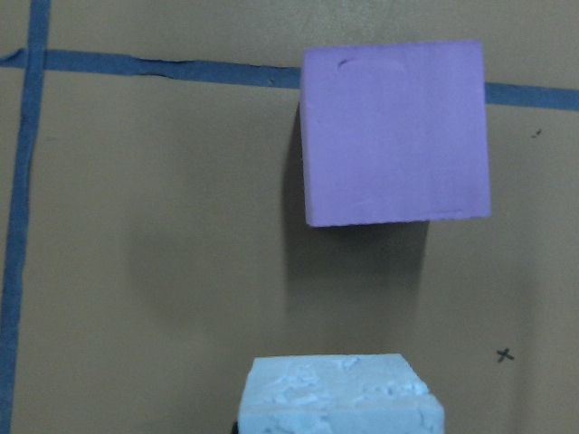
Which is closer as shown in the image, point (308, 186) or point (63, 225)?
point (308, 186)

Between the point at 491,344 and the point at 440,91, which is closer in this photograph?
the point at 440,91

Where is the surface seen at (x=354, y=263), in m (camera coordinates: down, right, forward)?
(0.023, 0.031, 0.201)

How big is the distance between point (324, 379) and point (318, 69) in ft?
0.333

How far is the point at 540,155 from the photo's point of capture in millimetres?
202

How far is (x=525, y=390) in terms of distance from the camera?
7.94 inches

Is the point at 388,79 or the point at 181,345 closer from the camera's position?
the point at 388,79

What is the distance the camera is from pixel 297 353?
0.201m

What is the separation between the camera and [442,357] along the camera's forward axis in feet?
0.660

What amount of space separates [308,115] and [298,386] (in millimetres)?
87

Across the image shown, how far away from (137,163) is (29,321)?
0.092 meters

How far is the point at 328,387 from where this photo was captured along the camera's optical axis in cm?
12.2

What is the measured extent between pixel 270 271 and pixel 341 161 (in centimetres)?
7.9

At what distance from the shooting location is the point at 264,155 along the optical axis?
0.201m

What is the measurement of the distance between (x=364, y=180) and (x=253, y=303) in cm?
9.1

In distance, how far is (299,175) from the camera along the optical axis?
0.201 metres

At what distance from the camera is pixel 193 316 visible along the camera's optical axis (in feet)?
0.656

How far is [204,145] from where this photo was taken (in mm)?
201

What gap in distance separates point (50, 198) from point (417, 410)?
18.3 cm

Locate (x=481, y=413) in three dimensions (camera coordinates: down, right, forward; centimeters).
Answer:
(9.6, 9.2, 20.1)

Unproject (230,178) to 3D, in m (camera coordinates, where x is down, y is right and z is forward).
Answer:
(-0.018, -0.029, 0.200)
